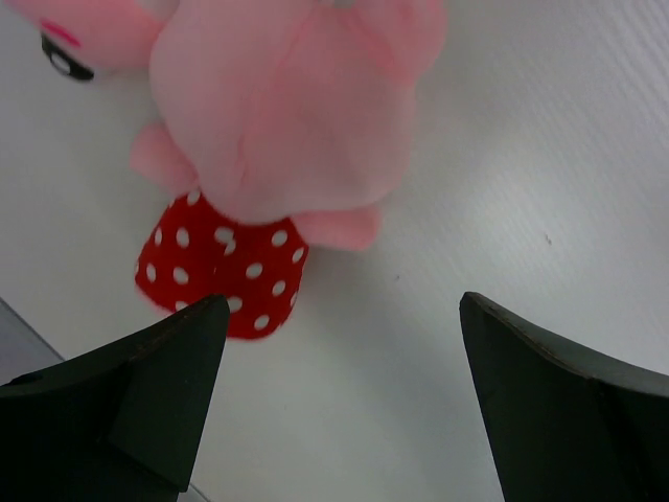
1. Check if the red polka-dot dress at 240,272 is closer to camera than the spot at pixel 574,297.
Yes
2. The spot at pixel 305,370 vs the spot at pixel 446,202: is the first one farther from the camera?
Yes
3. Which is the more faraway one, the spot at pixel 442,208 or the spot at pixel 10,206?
The spot at pixel 10,206
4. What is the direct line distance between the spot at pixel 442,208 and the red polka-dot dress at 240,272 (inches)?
4.5 inches
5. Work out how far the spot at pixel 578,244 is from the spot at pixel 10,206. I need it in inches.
14.4 inches
